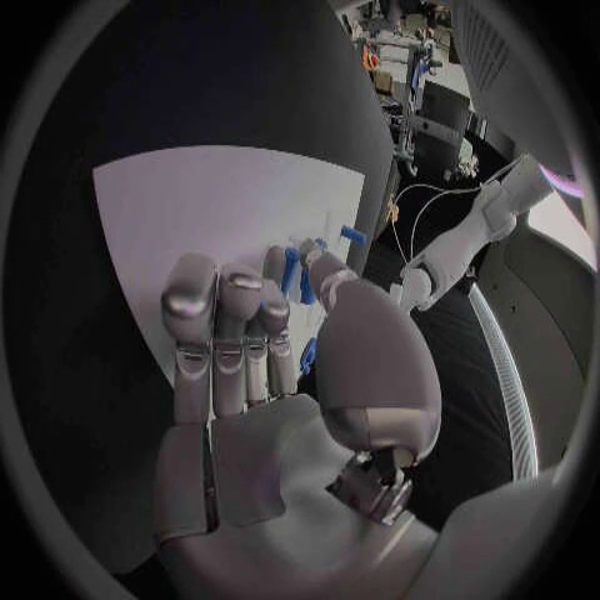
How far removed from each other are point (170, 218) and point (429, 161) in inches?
52.76

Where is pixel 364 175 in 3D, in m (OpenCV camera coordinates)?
(0.142, -0.206, 0.295)

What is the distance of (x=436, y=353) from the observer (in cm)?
109.7

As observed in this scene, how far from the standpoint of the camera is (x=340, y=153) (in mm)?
190

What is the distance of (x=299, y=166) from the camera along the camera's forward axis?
13.9 centimetres

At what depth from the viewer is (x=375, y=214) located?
1.720 feet

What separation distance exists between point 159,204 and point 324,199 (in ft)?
0.587

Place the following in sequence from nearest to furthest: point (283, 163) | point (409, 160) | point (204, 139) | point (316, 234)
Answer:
point (204, 139) < point (283, 163) < point (316, 234) < point (409, 160)

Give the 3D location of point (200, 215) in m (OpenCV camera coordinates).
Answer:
(-0.056, -0.040, 0.086)

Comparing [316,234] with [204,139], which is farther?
[316,234]

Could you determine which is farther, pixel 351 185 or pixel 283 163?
pixel 351 185

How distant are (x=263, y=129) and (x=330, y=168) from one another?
0.114 meters

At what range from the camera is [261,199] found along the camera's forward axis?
0.120 metres

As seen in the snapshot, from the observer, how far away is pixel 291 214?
15.5cm

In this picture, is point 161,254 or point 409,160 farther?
point 409,160

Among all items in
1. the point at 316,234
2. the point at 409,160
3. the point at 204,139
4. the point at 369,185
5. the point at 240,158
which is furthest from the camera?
the point at 409,160

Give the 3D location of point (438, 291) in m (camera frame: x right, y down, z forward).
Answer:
(0.356, -0.016, 0.331)

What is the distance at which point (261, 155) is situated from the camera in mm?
103

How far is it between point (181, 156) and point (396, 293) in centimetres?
44.0

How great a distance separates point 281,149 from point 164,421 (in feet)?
0.692

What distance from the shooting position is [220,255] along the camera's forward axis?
10.8 cm

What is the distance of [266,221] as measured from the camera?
5.25 inches

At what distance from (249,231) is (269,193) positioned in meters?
0.030
